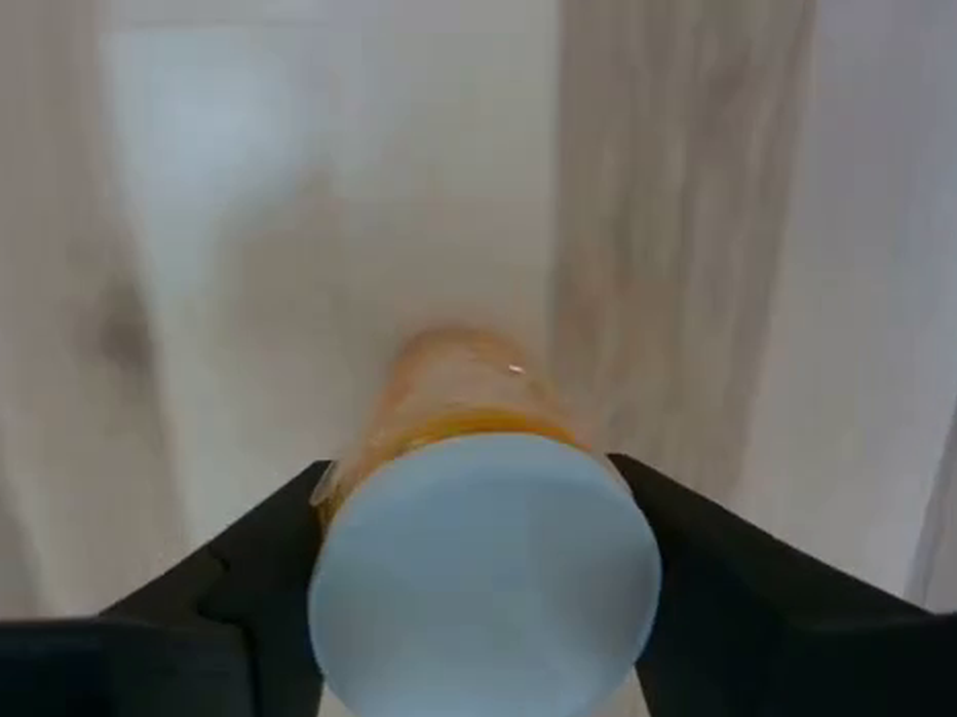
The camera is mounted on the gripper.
- Determine if the white cap near (352, 539) is positioned left of the end effector. True or false?
= true
